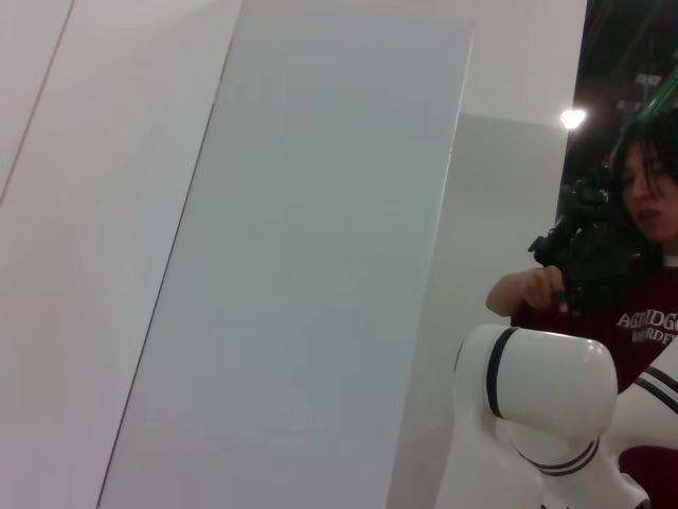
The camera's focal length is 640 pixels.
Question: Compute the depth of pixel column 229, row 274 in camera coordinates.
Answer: 967 millimeters from the camera.

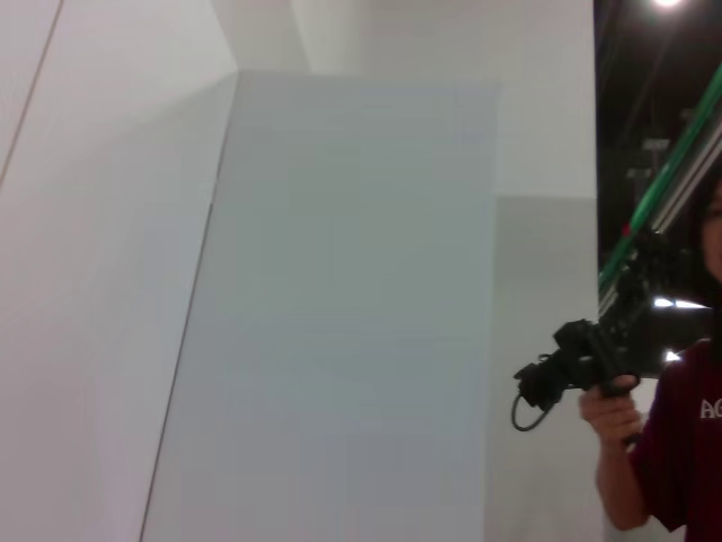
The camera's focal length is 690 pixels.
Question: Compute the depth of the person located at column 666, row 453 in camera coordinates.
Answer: 1175 millimeters from the camera.

